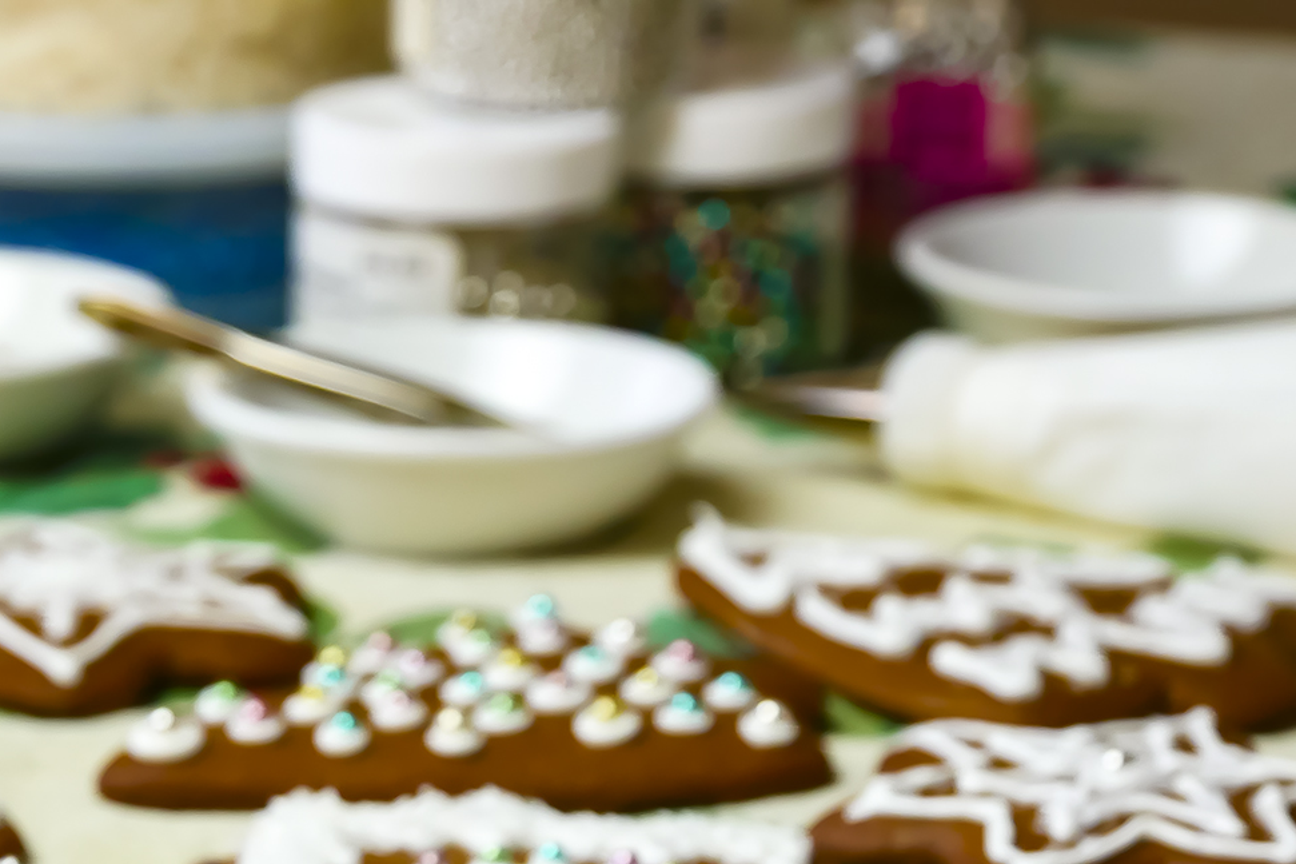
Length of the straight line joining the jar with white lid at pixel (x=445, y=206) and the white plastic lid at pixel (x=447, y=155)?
Close to 10 millimeters.
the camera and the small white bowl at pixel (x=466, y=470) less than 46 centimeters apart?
no
